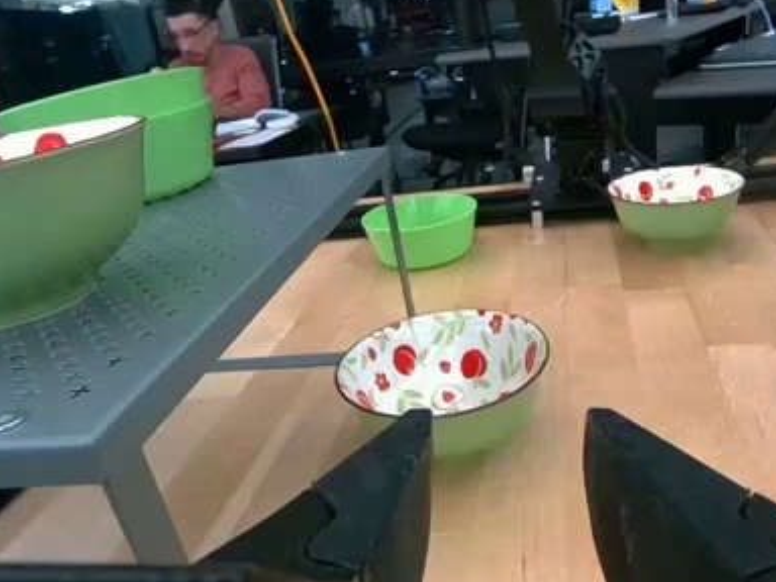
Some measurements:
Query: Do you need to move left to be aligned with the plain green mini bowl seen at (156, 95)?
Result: yes
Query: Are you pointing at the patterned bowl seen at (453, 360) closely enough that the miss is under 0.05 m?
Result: no
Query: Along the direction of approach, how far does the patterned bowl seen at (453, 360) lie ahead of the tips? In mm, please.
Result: ~297 mm
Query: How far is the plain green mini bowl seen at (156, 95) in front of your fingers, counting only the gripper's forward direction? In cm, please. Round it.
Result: ~35 cm
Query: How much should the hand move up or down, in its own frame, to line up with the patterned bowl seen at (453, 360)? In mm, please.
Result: down: 112 mm
